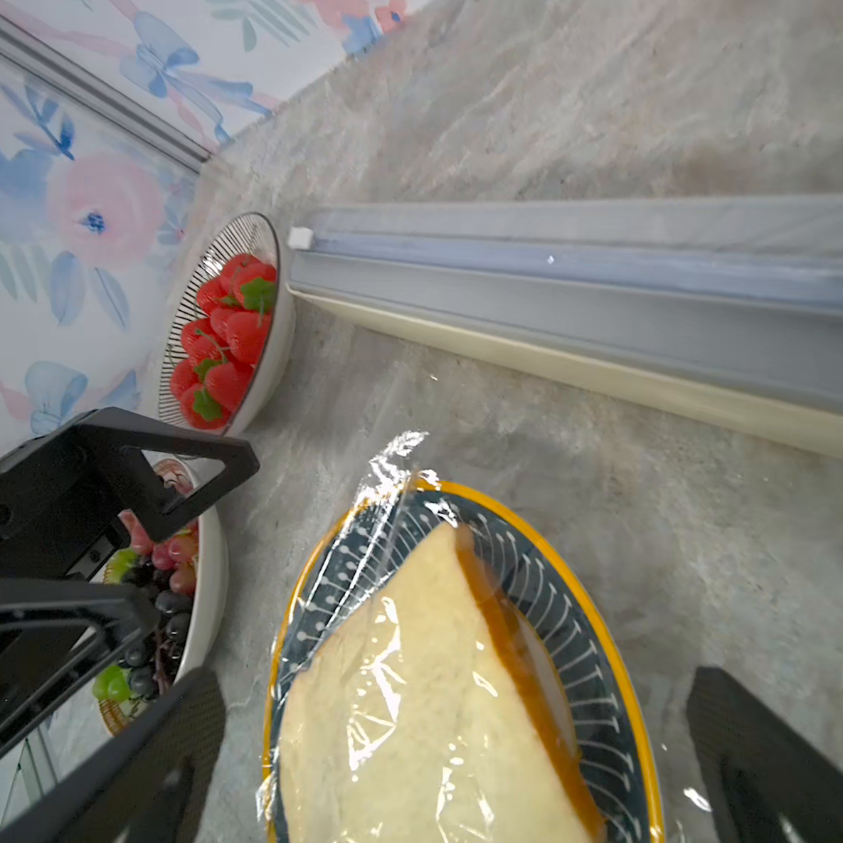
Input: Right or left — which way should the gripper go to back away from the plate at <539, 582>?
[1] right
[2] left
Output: [2]
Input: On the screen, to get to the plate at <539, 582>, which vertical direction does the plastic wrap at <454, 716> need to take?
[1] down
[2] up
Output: [2]
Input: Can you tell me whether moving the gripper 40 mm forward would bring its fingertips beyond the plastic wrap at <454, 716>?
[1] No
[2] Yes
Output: [1]
